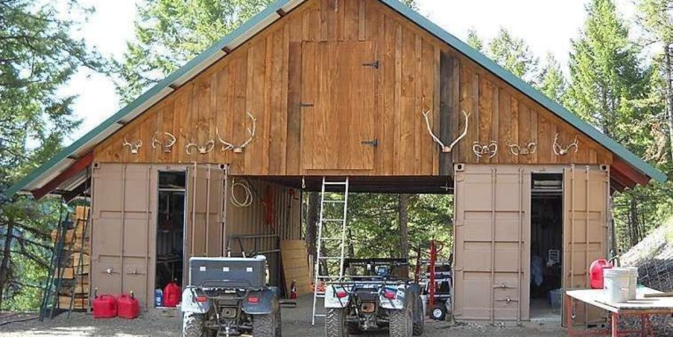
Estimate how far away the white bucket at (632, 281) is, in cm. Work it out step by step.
Edge pixels: (632, 266), (633, 299)
Real span ≈ 37.7 cm
Span in pixels = √((633 − 632)² + (299 − 266)²) = 33 px
Focal length ≈ 850 px
Depth = focal length × real span / span in pixels = 850 × 37.7 / 33 = 971.1 cm
